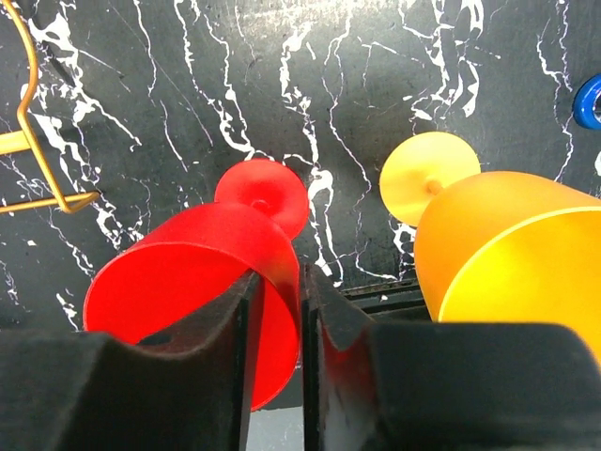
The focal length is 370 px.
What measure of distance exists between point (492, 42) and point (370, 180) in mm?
120

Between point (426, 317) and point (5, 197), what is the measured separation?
1.207ft

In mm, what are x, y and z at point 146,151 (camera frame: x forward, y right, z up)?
(279, -118, 59)

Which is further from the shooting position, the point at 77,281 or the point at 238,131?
the point at 77,281

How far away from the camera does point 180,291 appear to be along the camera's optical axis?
7.33 inches

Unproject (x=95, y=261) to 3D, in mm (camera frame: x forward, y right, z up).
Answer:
(320, -180, -28)

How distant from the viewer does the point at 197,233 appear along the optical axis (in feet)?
0.448

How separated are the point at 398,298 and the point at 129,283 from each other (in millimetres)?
228

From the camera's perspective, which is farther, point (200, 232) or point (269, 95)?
point (269, 95)

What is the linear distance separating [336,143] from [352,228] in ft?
0.228

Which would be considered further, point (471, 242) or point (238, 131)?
point (238, 131)

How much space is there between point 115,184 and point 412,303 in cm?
26.7

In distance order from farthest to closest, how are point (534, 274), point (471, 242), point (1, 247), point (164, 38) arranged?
point (1, 247), point (164, 38), point (534, 274), point (471, 242)

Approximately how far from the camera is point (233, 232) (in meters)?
0.144

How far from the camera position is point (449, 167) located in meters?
0.270

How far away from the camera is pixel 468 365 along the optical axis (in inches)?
1.25

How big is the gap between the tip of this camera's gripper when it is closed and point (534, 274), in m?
0.133

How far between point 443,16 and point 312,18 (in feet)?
0.278

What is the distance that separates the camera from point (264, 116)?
26.5 centimetres

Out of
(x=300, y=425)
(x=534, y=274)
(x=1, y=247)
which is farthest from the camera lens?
(x=300, y=425)

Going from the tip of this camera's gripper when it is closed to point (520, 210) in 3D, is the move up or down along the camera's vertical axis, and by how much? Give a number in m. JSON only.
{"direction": "up", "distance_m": 0.023}

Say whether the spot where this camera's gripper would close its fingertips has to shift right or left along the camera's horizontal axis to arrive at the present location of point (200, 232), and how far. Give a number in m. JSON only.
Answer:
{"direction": "left", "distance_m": 0.029}

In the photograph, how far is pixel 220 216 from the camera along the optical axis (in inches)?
6.18

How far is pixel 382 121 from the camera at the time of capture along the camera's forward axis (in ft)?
0.864

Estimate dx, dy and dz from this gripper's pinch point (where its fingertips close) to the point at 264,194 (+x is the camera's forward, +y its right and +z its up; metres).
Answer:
(0.134, -0.020, 0.043)

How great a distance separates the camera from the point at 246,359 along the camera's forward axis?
0.293 feet

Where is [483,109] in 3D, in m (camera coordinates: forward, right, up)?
(0.257, 0.127, 0.084)
